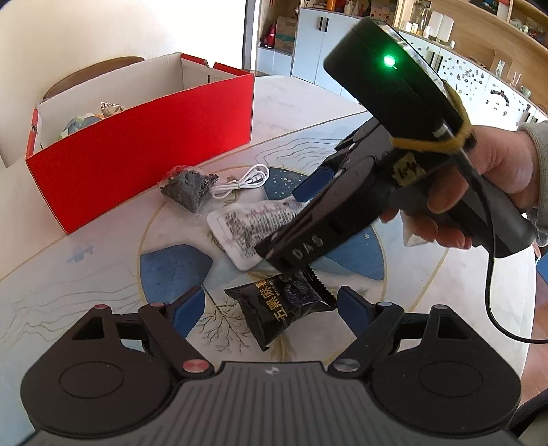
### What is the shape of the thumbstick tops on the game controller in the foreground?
The thumbstick tops on the game controller are round.

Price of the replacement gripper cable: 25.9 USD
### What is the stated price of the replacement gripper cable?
The stated price of the replacement gripper cable is 25.9 USD.

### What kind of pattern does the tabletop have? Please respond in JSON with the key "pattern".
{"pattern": "marble-like veining"}

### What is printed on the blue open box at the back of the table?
The open box is red, not blue.

### what depth is the surface at (225, 333) at
Answer in a sentence.
The photo places the surface at (225, 333) at a depth of 18.6 centimeters.

